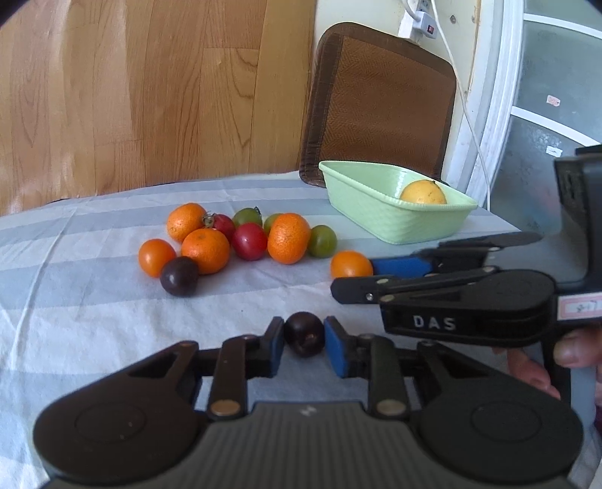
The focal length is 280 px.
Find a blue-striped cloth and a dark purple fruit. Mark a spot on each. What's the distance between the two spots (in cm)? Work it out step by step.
Blue-striped cloth: pixel (80, 311), depth ≈ 14.8 cm
Dark purple fruit: pixel (304, 330), depth ≈ 14.2 cm
Offset in the image plane ≈ 15.9 cm
Depth offset = 14.8 − 14.2 = 0.6 cm
Straight-line distance = √(offset in the image plane² + depth offset²) = √(15.9² + 0.6²) = 15.9 cm
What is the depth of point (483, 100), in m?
0.523
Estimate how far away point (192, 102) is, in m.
0.360
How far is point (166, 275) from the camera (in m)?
0.172
